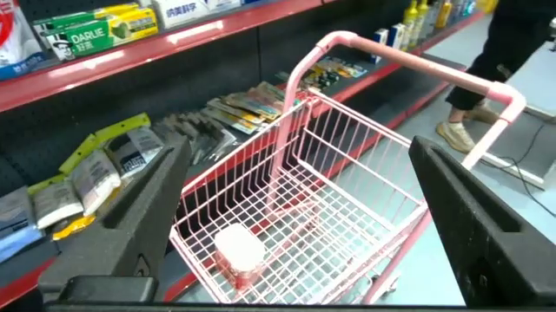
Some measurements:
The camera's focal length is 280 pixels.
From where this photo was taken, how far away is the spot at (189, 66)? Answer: Around 100.4 centimetres
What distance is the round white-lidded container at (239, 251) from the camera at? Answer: Around 50.7 centimetres
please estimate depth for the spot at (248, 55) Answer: Around 114.9 centimetres
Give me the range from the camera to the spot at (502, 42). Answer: Around 132.7 centimetres
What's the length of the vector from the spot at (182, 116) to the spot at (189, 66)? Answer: Around 18.1 centimetres
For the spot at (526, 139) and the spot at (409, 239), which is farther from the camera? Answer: The spot at (526, 139)
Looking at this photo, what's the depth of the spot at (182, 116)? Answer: Around 103.5 centimetres
